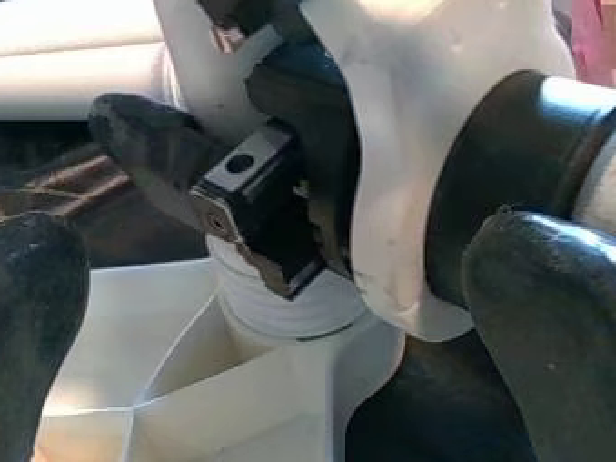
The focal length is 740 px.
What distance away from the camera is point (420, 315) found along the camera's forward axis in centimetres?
15.6

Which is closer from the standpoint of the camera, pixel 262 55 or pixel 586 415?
pixel 586 415

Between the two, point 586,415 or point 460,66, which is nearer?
point 586,415

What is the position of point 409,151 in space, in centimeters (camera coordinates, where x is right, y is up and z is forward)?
(1.8, 1.4, 13.2)

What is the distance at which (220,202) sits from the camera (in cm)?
15.2

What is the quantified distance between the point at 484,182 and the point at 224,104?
0.230ft

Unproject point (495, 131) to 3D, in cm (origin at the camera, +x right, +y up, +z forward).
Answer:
(3.3, 1.8, 13.3)

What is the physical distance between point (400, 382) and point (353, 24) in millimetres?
142

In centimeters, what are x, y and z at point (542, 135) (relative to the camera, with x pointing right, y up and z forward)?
(4.0, 1.7, 12.9)

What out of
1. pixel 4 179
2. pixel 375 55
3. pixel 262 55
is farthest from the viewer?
pixel 4 179

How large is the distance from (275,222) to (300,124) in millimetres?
24

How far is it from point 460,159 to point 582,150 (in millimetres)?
20

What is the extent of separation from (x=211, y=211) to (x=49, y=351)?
0.08m

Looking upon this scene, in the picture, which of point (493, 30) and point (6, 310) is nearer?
point (6, 310)

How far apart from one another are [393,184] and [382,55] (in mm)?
28

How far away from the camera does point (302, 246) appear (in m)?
0.17

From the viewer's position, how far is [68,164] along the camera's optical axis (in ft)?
1.05

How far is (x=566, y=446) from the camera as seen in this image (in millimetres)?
85

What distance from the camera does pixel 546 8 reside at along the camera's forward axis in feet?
0.46

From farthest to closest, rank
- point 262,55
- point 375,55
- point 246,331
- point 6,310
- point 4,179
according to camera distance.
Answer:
1. point 4,179
2. point 246,331
3. point 262,55
4. point 375,55
5. point 6,310

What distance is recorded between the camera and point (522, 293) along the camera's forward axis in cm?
9.2

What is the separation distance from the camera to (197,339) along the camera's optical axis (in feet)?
0.72

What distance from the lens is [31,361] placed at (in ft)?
0.26
